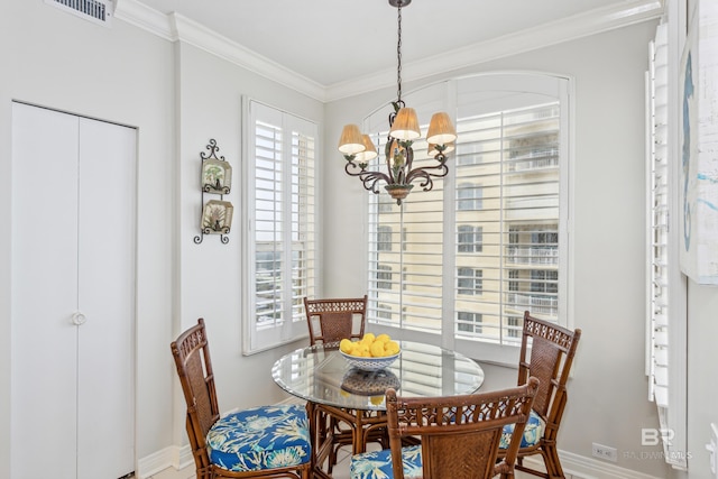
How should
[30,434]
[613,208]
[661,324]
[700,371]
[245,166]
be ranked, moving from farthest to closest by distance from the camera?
1. [245,166]
2. [613,208]
3. [30,434]
4. [661,324]
5. [700,371]

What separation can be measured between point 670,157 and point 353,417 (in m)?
1.79

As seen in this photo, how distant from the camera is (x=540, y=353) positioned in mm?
2219

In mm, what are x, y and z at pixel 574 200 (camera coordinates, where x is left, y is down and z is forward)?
(-1423, -259, 2537)

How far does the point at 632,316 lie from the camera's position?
7.72 ft

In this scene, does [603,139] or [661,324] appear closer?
[661,324]

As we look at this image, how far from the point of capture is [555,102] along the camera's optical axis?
2.59m

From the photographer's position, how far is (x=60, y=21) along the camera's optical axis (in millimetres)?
2127

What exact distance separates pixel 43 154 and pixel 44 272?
64cm

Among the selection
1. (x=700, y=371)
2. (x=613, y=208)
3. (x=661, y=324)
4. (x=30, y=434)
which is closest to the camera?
(x=700, y=371)

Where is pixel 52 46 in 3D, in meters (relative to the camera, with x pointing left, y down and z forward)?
(1.67, -1.05, 2.10)

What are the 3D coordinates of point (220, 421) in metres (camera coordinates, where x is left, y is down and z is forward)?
(0.74, 0.98, 2.07)

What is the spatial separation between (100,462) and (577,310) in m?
3.13

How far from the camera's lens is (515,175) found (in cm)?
271

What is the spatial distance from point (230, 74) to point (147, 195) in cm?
113

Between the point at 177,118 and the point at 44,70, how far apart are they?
0.73 metres

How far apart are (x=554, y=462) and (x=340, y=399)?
3.91 ft

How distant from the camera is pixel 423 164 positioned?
3.16 meters

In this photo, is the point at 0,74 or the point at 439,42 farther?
the point at 439,42

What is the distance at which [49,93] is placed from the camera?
2.10 m

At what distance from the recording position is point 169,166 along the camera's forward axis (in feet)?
8.70

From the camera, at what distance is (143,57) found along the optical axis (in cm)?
249

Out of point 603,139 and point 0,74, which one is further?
point 603,139
